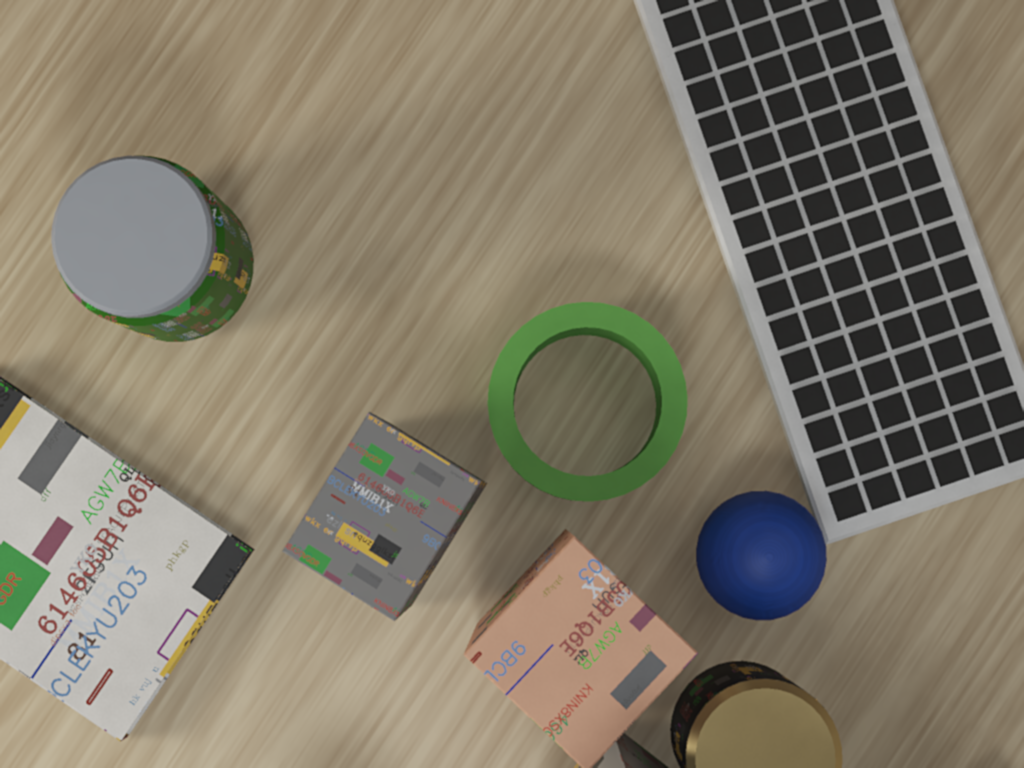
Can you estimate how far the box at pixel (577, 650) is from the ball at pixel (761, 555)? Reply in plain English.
Somewhere around 17.3 cm.
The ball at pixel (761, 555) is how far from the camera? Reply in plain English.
I'd say 94.0 cm.
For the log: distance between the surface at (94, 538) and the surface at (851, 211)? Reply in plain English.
Close to 43.4 cm.
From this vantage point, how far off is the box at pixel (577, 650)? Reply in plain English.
The camera is 79.9 cm from the box at pixel (577, 650).
